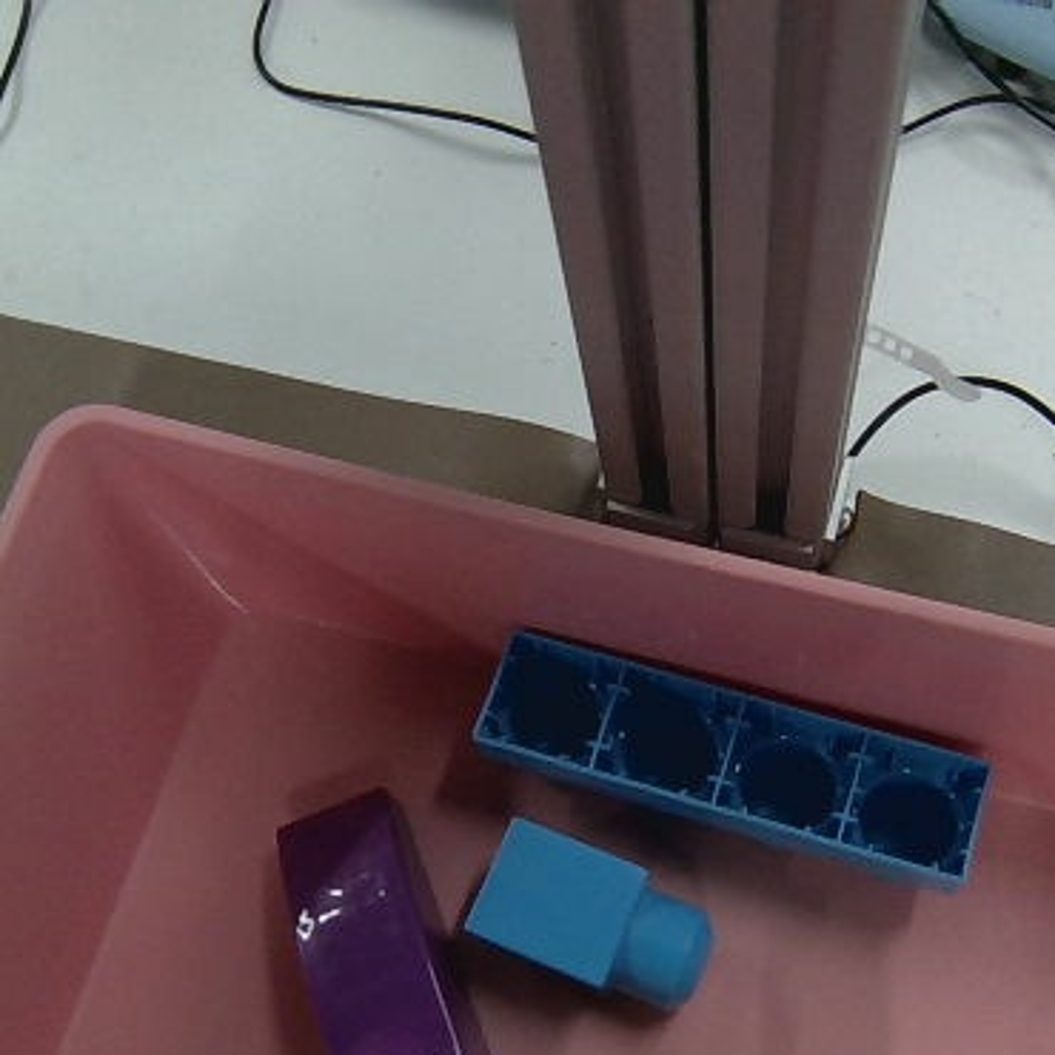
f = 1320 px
[request] Roughly how long would you say the long light-blue bar is, in cm? A rough figure will do. Write numbers in words.
[reply] Thirteen centimetres
[request] Looking at the picture, what's the actual width of the long light-blue bar, in cm? A rough figure will do. Write numbers in words.
[reply] Three centimetres
[request] How far from the camera would you say the long light-blue bar is, in cm? A rough figure will do. Write numbers in words.
[reply] Thirty-three centimetres
[request] At what distance from the camera does the small light-blue cube appear, in cm? A rough figure will do. Write numbers in words.
[reply] Thirty-two centimetres
[request] How far is the aluminium post at (711, 258) to the long light-blue bar at (734, 799), in cm? A rough figure will do. Write numbers in words.
[reply] Fourteen centimetres
